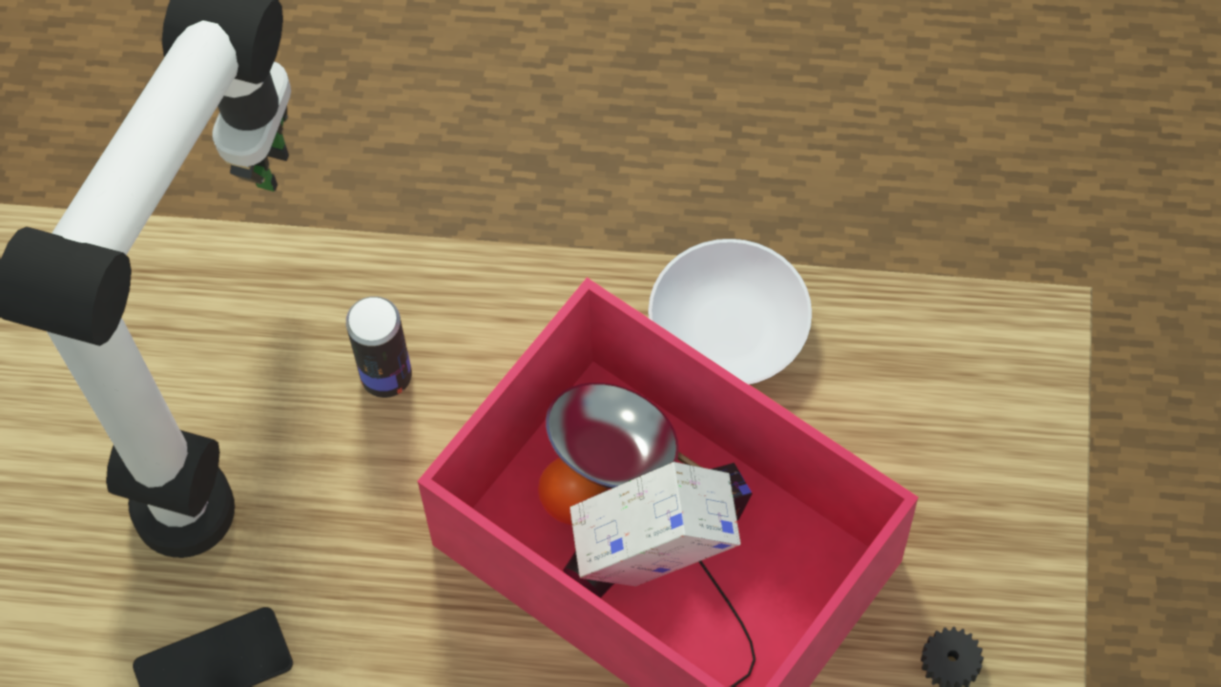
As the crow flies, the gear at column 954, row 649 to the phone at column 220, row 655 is 70 cm.
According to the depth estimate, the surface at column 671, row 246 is 349 cm from the camera.
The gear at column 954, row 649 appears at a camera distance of 238 cm.
